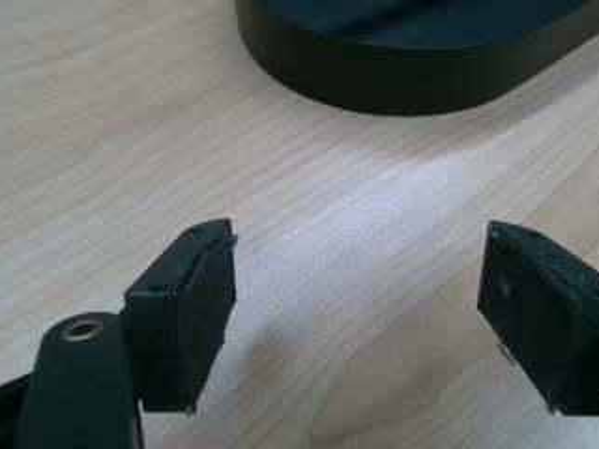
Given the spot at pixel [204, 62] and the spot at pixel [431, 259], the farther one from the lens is the spot at pixel [204, 62].
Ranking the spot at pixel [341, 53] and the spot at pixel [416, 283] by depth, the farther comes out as the spot at pixel [341, 53].
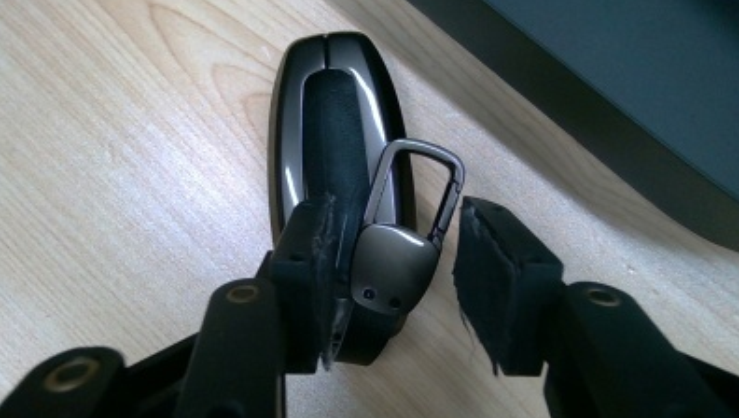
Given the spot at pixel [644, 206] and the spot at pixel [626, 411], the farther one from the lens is the spot at pixel [644, 206].
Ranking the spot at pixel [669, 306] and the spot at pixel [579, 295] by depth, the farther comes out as the spot at pixel [669, 306].
